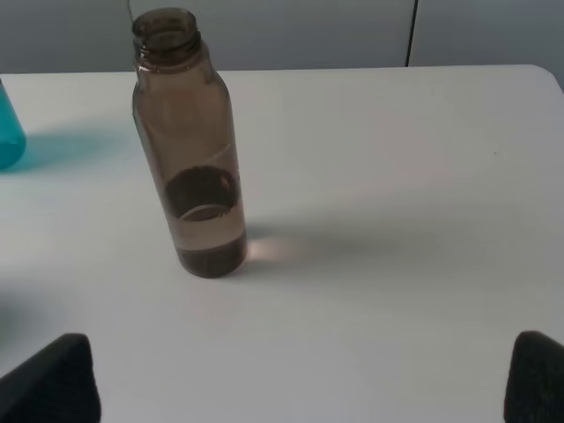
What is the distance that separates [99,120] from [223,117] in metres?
0.306

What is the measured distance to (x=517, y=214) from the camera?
49.3 centimetres

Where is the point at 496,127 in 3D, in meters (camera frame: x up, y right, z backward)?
(0.095, 0.233, -0.577)

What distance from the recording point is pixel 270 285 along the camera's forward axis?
0.454 m

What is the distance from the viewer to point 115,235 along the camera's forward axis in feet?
1.631

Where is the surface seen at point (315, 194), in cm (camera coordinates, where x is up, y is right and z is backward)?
(2.1, 3.5, -52.2)

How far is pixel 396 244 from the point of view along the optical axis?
47.6cm

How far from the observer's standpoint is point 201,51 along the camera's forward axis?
0.330 m

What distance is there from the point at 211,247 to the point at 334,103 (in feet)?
0.871

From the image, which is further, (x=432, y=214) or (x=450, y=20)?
(x=450, y=20)

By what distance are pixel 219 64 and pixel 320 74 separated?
21.5 centimetres

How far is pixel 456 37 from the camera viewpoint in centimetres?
74.1

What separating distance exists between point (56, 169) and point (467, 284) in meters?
0.420

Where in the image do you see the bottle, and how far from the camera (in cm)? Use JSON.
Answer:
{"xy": [189, 159], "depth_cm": 36.6}

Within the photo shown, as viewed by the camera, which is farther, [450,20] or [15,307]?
[450,20]

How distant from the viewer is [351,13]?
732 millimetres

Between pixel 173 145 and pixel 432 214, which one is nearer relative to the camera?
pixel 173 145

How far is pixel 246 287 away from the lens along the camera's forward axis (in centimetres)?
45.3
